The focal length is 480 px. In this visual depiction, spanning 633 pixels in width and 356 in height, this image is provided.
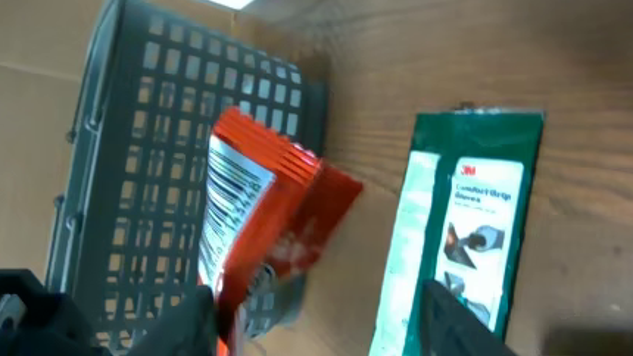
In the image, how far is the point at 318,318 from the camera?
57.4 centimetres

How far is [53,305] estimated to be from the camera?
179 millimetres

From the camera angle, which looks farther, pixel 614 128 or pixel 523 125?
pixel 523 125

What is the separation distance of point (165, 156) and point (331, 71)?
9.95 inches

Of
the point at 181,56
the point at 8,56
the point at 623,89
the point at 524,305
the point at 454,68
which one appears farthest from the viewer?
the point at 8,56

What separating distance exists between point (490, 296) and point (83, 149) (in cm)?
58.5

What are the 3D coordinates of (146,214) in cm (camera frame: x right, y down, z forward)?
(-16.9, 3.5, 47.5)

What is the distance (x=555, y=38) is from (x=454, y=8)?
0.121 m

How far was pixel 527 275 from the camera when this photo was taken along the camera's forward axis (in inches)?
13.90

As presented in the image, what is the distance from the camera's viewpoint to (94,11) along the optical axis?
86.7 centimetres

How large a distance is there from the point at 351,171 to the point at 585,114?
0.274 metres

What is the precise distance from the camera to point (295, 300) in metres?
0.603

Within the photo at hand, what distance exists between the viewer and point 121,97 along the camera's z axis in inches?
17.87

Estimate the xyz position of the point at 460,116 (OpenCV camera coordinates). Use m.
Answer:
(0.127, -0.054, 0.422)

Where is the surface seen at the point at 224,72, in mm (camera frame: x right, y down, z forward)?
(-104, -119, 532)

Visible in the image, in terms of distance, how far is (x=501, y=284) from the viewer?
360 mm

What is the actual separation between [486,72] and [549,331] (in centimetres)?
21.0

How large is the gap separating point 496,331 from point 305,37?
0.498 metres

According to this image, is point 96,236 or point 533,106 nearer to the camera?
point 533,106

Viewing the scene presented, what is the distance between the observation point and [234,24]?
0.987 meters

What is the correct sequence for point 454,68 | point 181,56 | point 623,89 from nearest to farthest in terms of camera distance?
1. point 623,89
2. point 454,68
3. point 181,56

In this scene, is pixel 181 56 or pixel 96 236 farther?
pixel 181 56

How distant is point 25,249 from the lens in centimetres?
81.8
